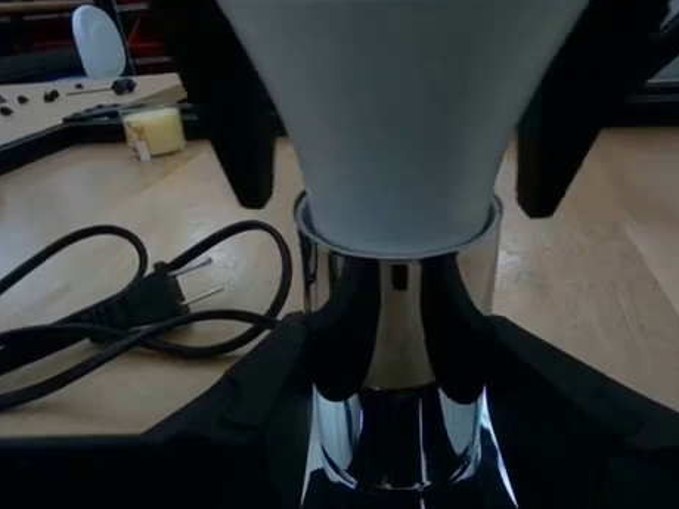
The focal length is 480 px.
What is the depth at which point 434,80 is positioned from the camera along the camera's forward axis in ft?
0.202

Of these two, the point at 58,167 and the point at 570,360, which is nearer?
the point at 570,360

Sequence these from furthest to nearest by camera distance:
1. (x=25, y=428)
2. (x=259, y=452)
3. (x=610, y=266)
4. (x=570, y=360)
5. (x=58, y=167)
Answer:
(x=58, y=167) > (x=610, y=266) > (x=25, y=428) > (x=570, y=360) > (x=259, y=452)

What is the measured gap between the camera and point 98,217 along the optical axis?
1.040 ft

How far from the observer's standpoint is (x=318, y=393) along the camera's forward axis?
10.2 cm

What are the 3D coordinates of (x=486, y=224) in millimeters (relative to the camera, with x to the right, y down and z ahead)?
(26, -5, 84)

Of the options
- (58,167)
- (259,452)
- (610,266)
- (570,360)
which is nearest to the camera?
(259,452)

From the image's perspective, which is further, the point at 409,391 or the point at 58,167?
the point at 58,167

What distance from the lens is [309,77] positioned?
6.5cm

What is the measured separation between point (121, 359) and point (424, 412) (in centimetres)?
13.8

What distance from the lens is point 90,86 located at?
0.881m

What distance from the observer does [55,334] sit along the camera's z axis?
0.174 meters

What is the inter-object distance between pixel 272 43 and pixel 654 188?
11.44 inches

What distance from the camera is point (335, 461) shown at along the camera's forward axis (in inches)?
4.29

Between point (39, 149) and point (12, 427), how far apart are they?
0.384 metres

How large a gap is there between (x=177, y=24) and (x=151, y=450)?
6.6 cm

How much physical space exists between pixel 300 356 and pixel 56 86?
1.043 meters

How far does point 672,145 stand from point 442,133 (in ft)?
1.193

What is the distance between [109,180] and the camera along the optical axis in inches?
15.16

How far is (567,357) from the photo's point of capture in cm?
8.1

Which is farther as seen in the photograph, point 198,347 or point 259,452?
point 198,347

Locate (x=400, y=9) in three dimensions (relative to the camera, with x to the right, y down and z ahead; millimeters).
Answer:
(7, -29, 55)

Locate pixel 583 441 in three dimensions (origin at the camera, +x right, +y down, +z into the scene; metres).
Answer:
(0.033, 0.025, 0.063)
